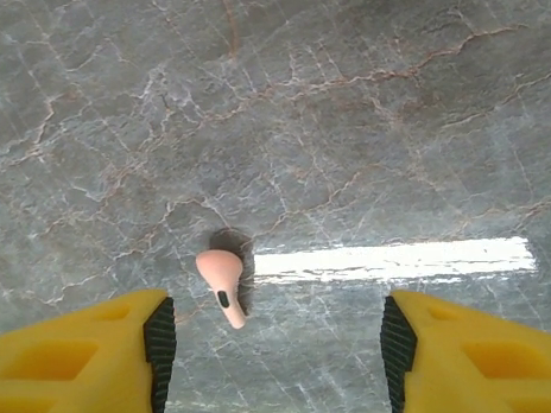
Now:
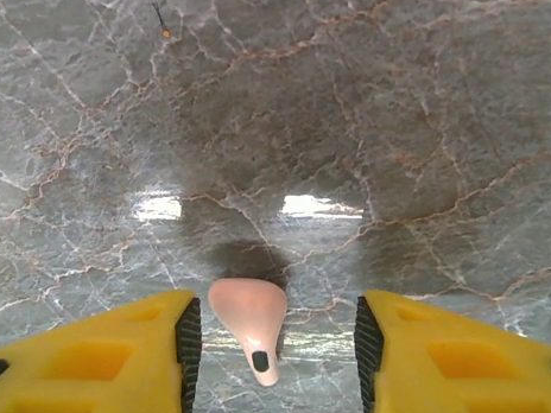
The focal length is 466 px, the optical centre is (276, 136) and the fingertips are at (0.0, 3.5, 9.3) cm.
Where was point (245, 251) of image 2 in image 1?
[218, 234]
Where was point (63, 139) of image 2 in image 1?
[118, 170]
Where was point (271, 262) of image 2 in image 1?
[233, 242]
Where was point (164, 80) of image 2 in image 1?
[168, 134]
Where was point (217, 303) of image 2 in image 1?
[203, 271]
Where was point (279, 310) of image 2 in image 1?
[235, 269]
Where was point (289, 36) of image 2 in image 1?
[226, 107]
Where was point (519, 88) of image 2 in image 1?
[346, 128]
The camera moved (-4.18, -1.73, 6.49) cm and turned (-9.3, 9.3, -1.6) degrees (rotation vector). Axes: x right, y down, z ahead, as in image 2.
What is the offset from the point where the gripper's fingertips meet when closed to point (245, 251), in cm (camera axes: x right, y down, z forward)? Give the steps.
In image 1: (218, 234)
Lens distortion: small
With the camera's turn undone = (218, 234) rotated by (9.3, -9.3, 1.6) degrees = (139, 156)
Disparity in x = 139 - 245 = -106 px
Pixels from centre = 139 - 276 = -137 px
Depth = (focal length × move right - pixels from centre × move ahead) / disparity = (466 × (-4.18) - (-137) × 6.49) / (-106) = (-1947.88 - (-889.13)) / (-106) = -1058.75 / (-106) = 10.0 cm
Right of the camera = (x - centre x) × depth / focal length = (245 - 276) × 10.0 / 466 = -0.7 cm
Down from the camera = (y - centre y) × depth / focal length = (251 - 136) × 10.0 / 466 = 2.5 cm
Offset = (right, down, depth) - fingertips = (-0.7, 2.5, 10.0) - (0.0, 3.5, 9.3) = (-0.7, -1.0, 0.7) cm
Between the fingers? maybe
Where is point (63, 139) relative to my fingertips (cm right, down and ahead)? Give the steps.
In image 1: (118, 170)
Lens distortion: small
With the camera's turn undone = (118, 170) rotated by (9.3, -9.3, 1.6) degrees = (27, 88)
Disparity in y = 88 - 139 = -51 px
Pixels from centre = 88 - 136 = -48 px
Depth = (focal length × move down - pixels from centre × move ahead) / disparity = (466 × (-1.73) - (-48) × 6.49) / (-51) = (-806.18 - (-311.52)) / (-51) = -494.66 / (-51) = 9.7 cm
Right of the camera = (x - centre x) × depth / focal length = (63 - 276) × 9.7 / 466 = -4.4 cm
Down from the camera = (y - centre y) × depth / focal length = (139 - 136) × 9.7 / 466 = 0.1 cm
Offset = (right, down, depth) - fingertips = (-4.4, 0.1, 9.7) - (0.0, 3.5, 9.3) = (-4.4, -3.4, 0.4) cm
Between the fingers? no
